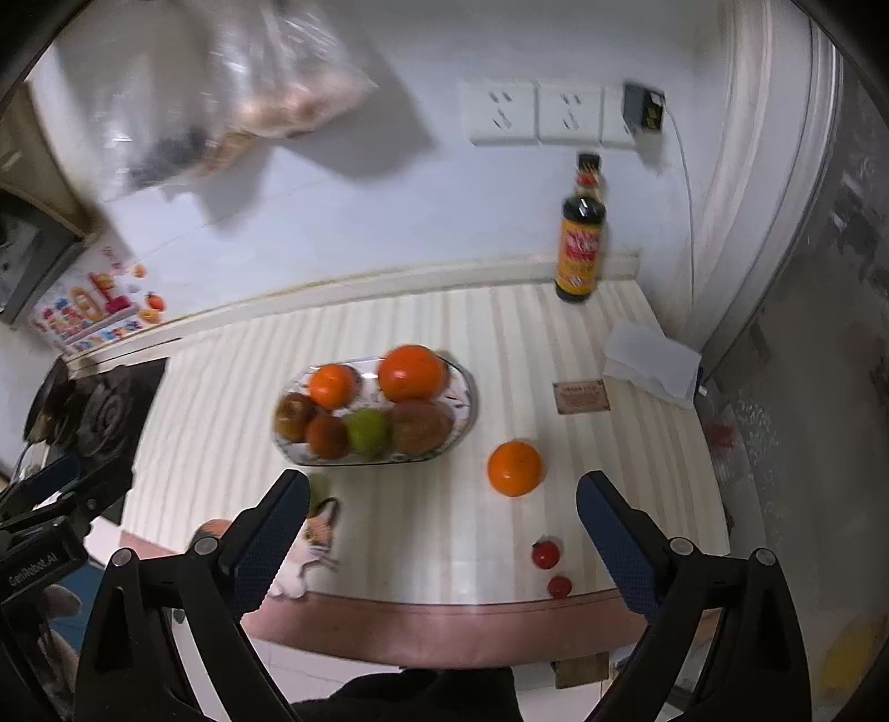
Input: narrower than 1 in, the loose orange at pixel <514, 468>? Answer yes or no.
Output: no
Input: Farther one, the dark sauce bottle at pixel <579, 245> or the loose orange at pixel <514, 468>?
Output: the dark sauce bottle
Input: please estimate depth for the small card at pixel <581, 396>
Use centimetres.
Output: 43.5 cm
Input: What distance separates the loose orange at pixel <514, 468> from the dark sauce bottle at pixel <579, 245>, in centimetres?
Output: 31.4 cm
